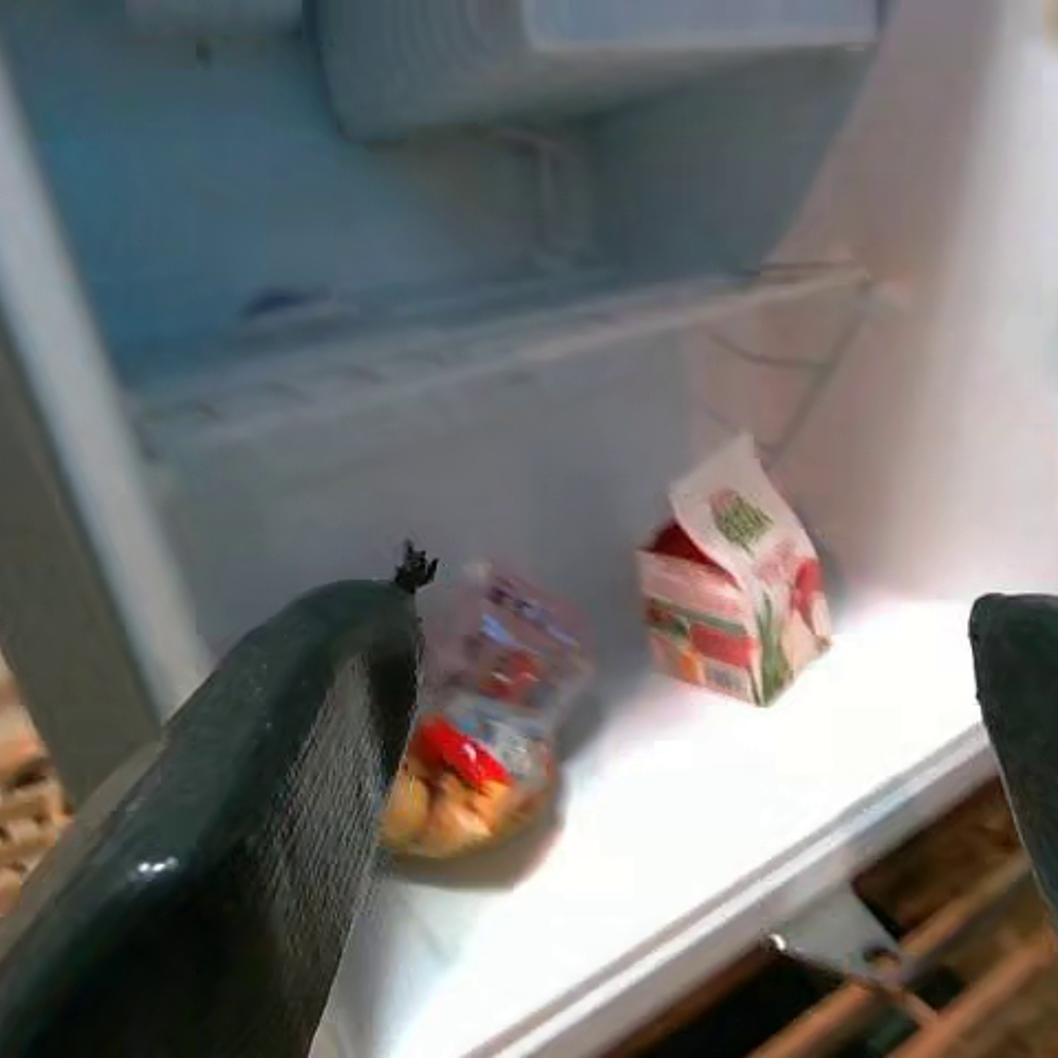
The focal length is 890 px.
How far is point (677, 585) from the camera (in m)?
0.419
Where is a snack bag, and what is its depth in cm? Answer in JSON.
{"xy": [514, 666], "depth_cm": 37.9}
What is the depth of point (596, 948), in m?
0.304
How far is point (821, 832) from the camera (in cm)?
34.7
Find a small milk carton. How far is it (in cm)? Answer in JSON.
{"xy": [730, 574], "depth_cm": 39.5}
